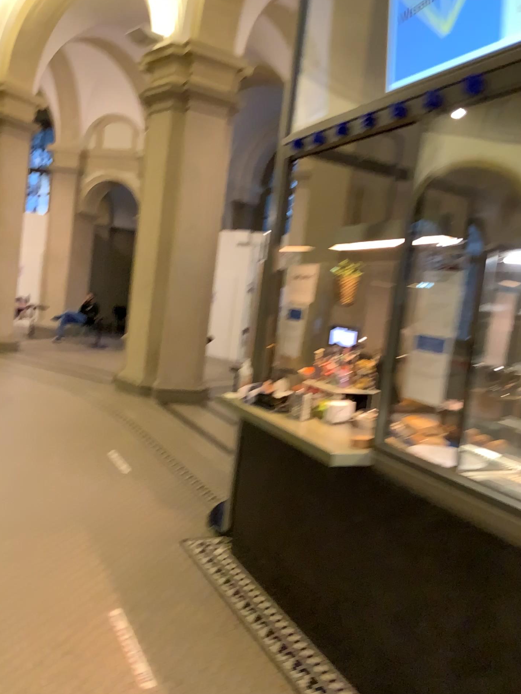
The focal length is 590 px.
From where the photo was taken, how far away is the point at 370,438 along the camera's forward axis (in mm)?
2687

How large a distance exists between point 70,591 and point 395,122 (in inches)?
106

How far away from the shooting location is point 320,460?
2.51 metres

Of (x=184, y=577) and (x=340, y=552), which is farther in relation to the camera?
(x=184, y=577)

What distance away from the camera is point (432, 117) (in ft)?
7.82

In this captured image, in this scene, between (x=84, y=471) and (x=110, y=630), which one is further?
(x=84, y=471)

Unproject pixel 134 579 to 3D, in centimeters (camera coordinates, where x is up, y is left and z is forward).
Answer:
(-124, 67, 316)

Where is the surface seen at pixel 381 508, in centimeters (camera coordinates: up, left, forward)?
(-65, -49, 239)

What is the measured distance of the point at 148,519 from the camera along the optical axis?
13.2ft

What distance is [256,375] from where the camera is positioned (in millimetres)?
3682

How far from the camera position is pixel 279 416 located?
301 centimetres

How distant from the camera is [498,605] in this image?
73.4 inches

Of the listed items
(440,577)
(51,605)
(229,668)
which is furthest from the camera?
(51,605)

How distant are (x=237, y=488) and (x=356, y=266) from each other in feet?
5.91

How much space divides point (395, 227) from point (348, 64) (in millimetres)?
1501

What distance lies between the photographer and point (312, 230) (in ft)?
14.8

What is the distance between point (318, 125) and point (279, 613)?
8.21 feet

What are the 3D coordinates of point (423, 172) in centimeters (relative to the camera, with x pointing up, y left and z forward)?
(72, -68, 244)

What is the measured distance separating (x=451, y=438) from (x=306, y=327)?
1635 mm

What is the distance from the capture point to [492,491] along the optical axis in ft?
6.37

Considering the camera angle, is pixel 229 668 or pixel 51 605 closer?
pixel 229 668

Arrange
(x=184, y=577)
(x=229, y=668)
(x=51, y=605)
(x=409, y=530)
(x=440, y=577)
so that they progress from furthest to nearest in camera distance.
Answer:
(x=184, y=577)
(x=51, y=605)
(x=229, y=668)
(x=409, y=530)
(x=440, y=577)

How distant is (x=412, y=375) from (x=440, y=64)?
1638 mm
